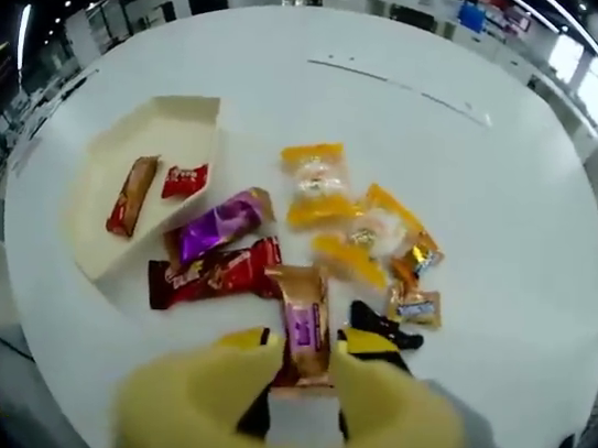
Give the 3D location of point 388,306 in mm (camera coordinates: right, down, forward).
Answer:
(55, 51, 130)

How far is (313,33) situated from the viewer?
1.240 ft

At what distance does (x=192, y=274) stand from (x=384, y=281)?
0.12 m

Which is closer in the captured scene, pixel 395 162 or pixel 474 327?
pixel 474 327

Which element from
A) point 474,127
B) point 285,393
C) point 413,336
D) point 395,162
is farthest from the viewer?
point 474,127

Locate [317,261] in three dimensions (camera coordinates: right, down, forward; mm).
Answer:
(12, 25, 151)

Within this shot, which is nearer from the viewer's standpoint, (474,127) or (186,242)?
(186,242)

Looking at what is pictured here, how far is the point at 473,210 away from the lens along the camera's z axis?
16.7 cm

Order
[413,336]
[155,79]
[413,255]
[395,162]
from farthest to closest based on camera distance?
[155,79]
[395,162]
[413,255]
[413,336]

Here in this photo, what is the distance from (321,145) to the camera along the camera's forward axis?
18.2cm

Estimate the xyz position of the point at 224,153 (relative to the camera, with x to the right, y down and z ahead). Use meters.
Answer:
(-0.070, -0.066, 0.201)

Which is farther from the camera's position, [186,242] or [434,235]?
[434,235]

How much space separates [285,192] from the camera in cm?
17.8

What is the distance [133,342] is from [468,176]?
1.093ft

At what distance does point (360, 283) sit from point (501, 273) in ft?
0.44

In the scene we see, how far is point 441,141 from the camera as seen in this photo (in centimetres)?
20.8

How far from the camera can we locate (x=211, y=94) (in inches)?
10.11

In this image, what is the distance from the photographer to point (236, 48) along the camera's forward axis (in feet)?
1.13

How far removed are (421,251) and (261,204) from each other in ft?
0.37

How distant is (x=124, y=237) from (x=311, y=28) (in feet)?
1.86

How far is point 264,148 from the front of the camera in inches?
7.95

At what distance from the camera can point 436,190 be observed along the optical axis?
177mm

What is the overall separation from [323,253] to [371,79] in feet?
0.86
